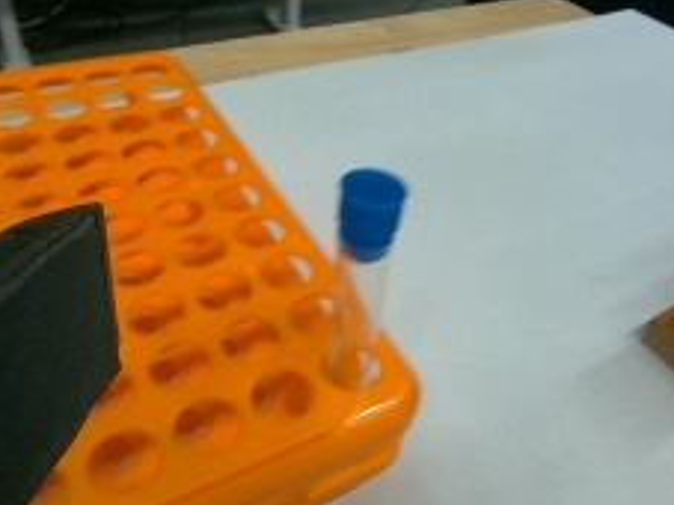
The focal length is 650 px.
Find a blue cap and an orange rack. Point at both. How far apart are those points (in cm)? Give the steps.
Blue cap: pixel (375, 191), depth ≈ 15.4 cm
Orange rack: pixel (227, 441), depth ≈ 17.4 cm
Gap across the image ≈ 7.8 cm
Depth gap = 17.4 − 15.4 = 2.0 cm
Distance = √(gap across the image² + depth gap²) = √(7.8² + 2.0²) = 8.1 cm
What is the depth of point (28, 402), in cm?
6.9
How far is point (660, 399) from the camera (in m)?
0.261
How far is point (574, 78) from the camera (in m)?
0.487
